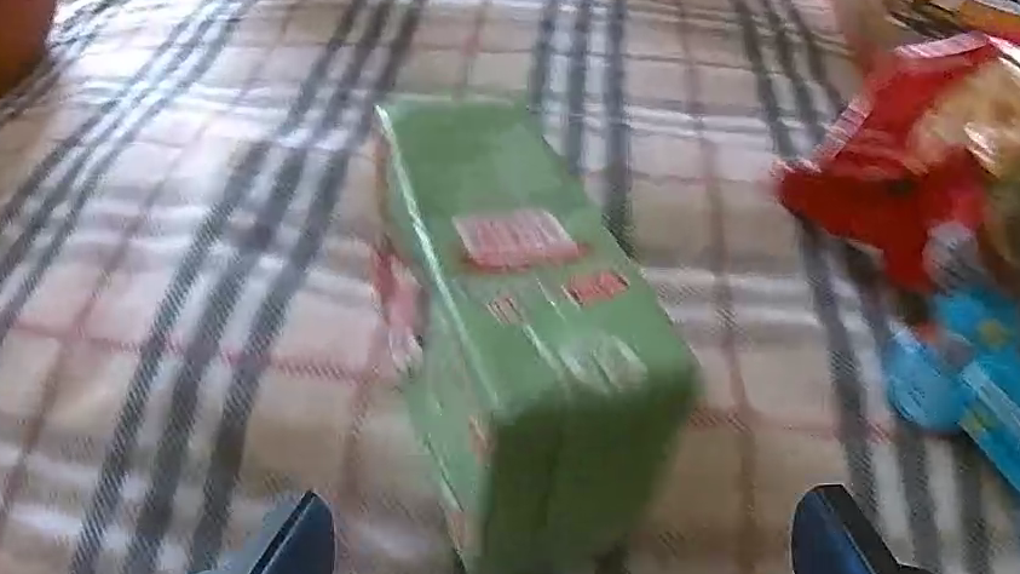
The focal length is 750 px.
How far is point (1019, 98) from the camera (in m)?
0.139
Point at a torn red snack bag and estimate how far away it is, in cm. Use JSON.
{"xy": [944, 119], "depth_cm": 16.0}
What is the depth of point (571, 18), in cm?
27.6
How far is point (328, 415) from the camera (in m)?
0.147
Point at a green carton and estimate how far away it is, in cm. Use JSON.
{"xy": [547, 371], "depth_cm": 10.0}
